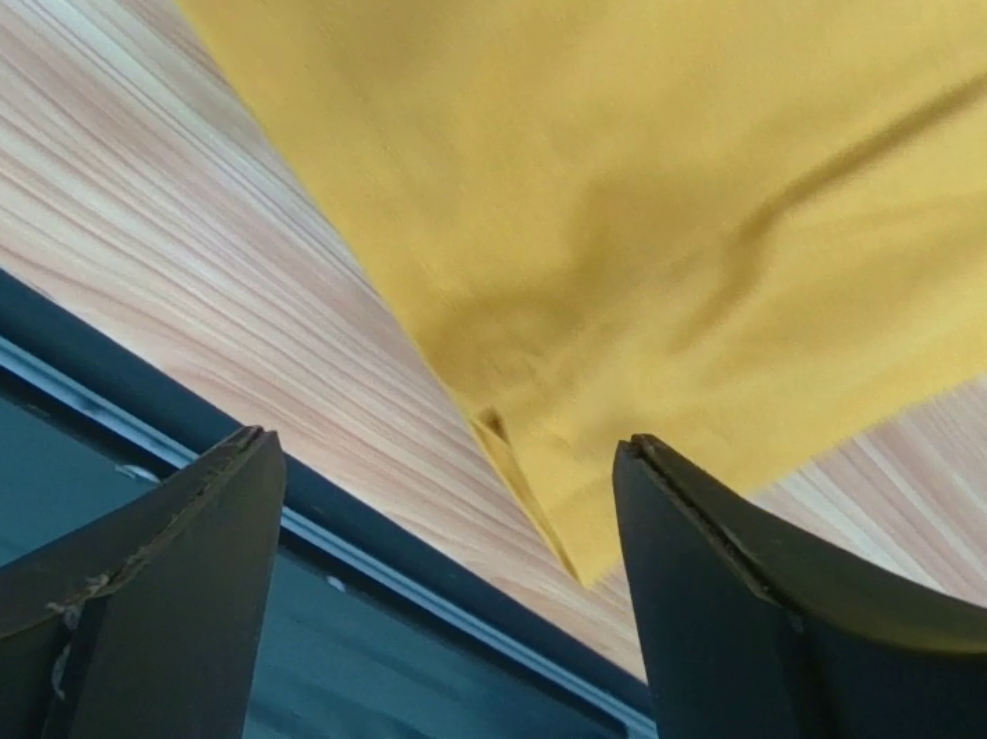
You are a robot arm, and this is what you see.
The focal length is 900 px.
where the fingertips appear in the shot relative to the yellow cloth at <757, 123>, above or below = below
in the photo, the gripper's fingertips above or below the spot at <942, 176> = below
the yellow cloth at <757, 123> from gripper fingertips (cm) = 12.3
